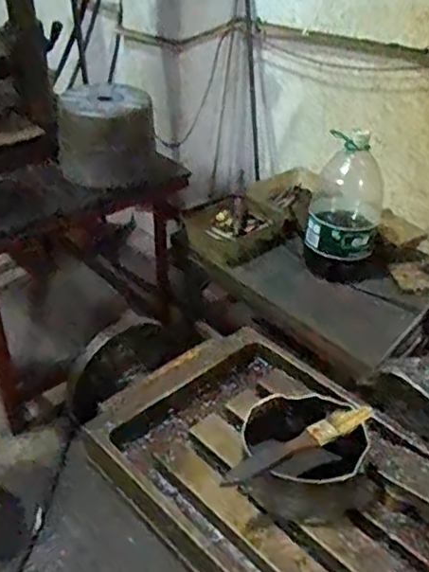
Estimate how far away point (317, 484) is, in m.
0.524
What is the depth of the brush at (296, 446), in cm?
52.4
